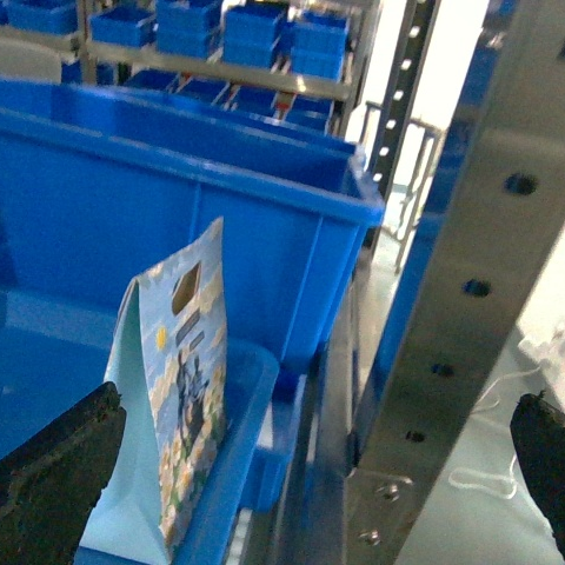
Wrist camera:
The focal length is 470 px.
To grab the blue tray at (38, 352), do I steer left or right?
A) right
B) left
Answer: B
How far forward of the tool tip is the blue tray at (38, 352), along the tool axis?
A) 11.5 centimetres
B) 23.5 centimetres
C) 2.8 centimetres
D) 5.7 centimetres
Answer: B
